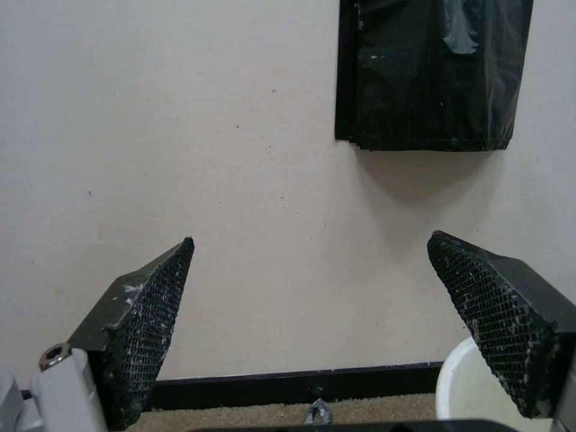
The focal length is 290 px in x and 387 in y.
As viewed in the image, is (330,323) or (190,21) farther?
(330,323)

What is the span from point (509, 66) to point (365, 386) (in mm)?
494

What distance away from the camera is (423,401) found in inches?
23.55

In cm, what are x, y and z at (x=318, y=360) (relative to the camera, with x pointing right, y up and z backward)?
(6.2, -21.8, -59.3)

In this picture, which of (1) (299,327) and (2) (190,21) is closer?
(2) (190,21)

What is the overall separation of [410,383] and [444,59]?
477mm

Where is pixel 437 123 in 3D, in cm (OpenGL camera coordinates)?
(21.1, 10.0, -40.8)

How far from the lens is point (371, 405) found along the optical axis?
59.4cm

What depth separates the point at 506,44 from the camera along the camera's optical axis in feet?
1.358

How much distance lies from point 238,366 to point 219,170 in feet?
0.980

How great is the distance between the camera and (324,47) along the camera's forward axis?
46.1cm

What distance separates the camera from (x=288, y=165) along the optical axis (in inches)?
19.69

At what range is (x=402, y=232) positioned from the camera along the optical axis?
53.8 centimetres

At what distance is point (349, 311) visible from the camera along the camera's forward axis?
570mm

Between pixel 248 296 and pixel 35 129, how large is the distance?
41.1cm

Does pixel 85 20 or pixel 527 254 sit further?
pixel 527 254

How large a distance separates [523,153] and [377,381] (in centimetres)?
42.4

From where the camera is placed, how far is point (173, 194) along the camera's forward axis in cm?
50.3

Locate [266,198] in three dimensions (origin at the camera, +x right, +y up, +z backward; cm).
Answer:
(-3.8, 2.5, -51.2)

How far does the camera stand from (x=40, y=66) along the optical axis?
451 mm

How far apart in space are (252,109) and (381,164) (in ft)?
0.758
